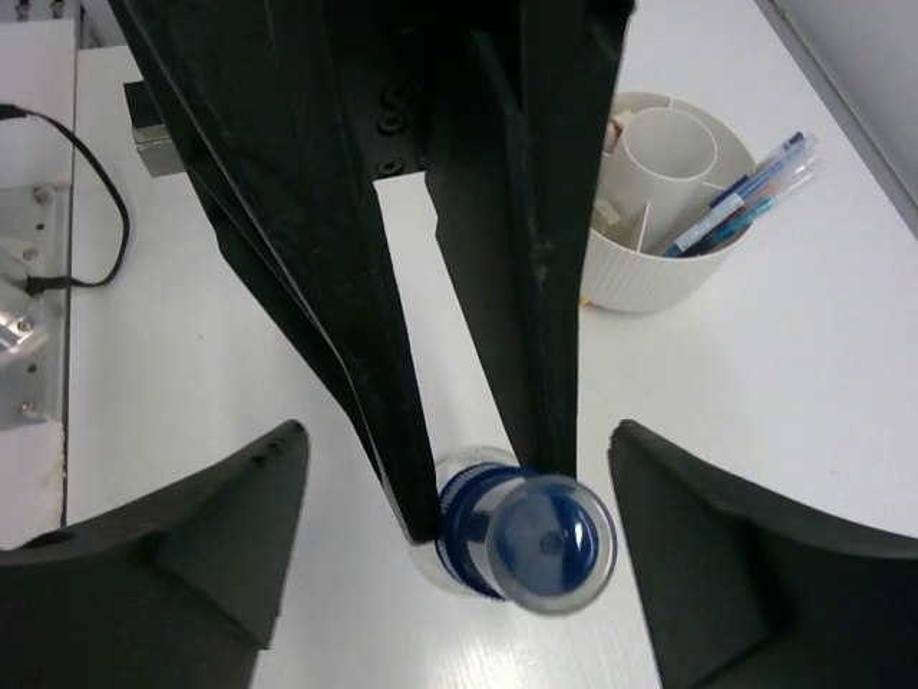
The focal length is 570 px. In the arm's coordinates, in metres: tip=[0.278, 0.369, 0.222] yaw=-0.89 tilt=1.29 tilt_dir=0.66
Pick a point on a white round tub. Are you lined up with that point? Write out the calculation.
White round tub: at (646, 282)
Going straight down, the gripper lands at: (435, 545)
Error right in the picture: about 0.137 m
Error up in the picture: about 0.160 m
Picture right, in the arm's axes = (cos(yaw), sin(yaw)) = (cos(-0.89), sin(-0.89)) = (0.629, -0.777)
Picture up, in the arm's axes = (-sin(yaw), cos(yaw)) = (0.777, 0.629)
Move = error right * picture right + error up * picture up = 0.137 * (0.629, -0.777) + 0.160 * (0.777, 0.629) = (0.210, -0.006) m
Target = tip + move = (0.278, 0.369) + (0.210, -0.006) = (0.488, 0.363) m
Distance to move = sqrt(0.210^2 + (-0.006)^2) = 0.210 m
Lined up (within 0.02 m)? 0.210 >= 0.02, so no
